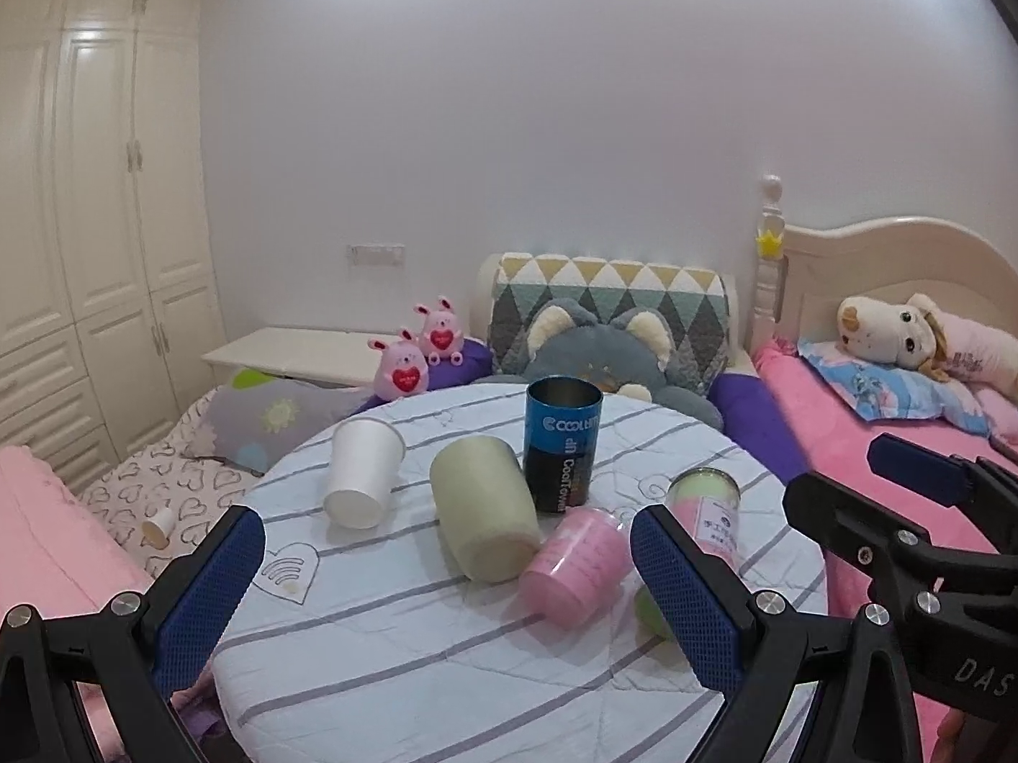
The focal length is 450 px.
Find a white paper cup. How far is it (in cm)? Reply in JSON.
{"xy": [363, 474], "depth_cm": 36.6}
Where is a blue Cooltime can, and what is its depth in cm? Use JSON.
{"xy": [561, 445], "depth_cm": 35.1}
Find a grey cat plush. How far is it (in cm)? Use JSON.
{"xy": [606, 358], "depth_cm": 100.1}
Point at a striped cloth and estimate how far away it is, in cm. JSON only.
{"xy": [455, 700], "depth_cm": 21.9}
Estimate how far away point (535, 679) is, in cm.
22.9
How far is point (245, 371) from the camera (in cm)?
143.9
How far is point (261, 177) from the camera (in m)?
1.625
